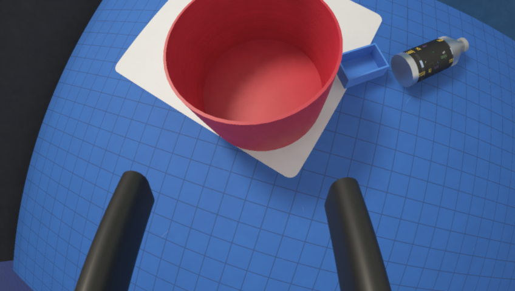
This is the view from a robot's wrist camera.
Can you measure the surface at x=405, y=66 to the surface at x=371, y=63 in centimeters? 7.1
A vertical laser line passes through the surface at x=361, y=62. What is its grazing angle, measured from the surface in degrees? 90
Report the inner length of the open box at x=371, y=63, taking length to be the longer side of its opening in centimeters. 8.0
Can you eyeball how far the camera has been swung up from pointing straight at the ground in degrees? 13
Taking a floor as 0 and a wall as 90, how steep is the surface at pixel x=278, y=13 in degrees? 89
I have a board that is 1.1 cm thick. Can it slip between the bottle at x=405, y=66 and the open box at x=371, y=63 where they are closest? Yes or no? Yes.
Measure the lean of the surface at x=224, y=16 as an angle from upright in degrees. 1
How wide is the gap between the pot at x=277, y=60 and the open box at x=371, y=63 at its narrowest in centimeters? 2.8
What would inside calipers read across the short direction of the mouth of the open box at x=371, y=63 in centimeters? 4.5
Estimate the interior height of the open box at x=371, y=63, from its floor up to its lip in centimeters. 3.3
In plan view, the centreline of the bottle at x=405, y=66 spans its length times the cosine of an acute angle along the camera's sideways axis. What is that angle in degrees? 24
